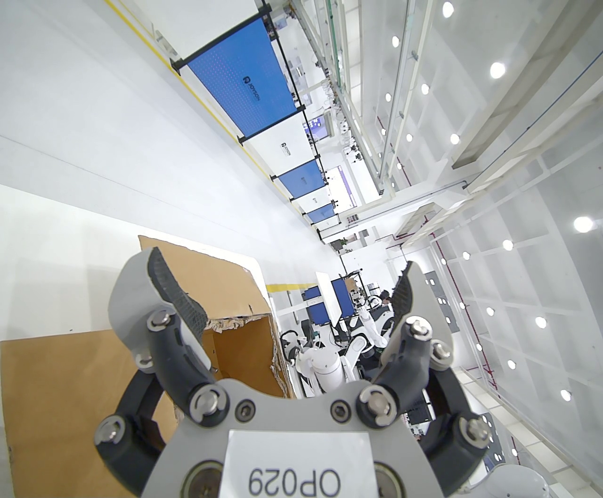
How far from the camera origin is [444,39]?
12.114ft

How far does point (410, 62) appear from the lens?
458.5 cm

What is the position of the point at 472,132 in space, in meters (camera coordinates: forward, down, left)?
(3.877, -2.217, -3.246)

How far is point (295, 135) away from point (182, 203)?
8.998ft

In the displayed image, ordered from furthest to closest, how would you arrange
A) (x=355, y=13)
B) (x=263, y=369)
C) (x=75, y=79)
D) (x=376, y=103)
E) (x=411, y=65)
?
(x=376, y=103), (x=355, y=13), (x=411, y=65), (x=75, y=79), (x=263, y=369)

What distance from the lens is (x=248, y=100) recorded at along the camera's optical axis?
293.1 cm

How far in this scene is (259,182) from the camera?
3.799 metres

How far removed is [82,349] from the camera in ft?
0.837

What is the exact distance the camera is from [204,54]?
2.274m

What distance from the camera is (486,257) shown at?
18.340 feet

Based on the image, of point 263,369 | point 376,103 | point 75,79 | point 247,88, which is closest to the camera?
point 263,369

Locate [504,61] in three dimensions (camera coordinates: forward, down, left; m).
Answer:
(2.815, -2.737, -2.995)

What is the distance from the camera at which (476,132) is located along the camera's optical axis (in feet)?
12.356

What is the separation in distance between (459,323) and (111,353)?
947.9cm

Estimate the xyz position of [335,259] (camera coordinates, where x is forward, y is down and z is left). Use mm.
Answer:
(7897, 172, -1491)

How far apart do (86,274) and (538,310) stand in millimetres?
6966

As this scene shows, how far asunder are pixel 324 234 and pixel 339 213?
31.64 inches

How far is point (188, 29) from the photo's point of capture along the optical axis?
6.611ft

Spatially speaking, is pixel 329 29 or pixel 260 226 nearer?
pixel 260 226

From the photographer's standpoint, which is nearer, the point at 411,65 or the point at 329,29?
the point at 411,65

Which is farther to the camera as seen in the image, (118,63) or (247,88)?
(247,88)

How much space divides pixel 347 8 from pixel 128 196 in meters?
8.205

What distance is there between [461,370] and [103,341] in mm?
10021
